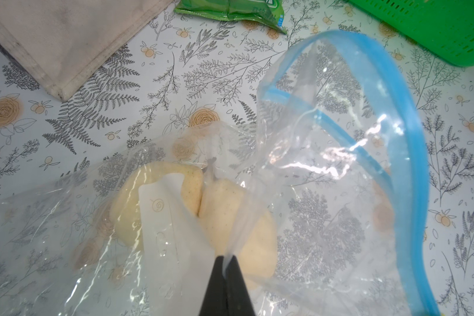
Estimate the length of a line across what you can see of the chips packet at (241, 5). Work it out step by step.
Actual size ~ 14.8 cm
Endpoints: (177, 5), (282, 5)
Size in pixels = 282 - 177 = 105 px
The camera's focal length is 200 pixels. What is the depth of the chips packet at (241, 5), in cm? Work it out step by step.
Depth = focal length * actual size / size in pixels = 200 * 14.8 / 105 = 28.2 cm
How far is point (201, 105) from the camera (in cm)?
26.2
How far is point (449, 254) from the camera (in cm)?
22.1
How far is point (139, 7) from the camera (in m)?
0.274
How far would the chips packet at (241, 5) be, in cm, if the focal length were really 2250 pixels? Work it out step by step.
Depth = focal length * actual size / size in pixels = 2250 * 14.8 / 105 = 317.1 cm
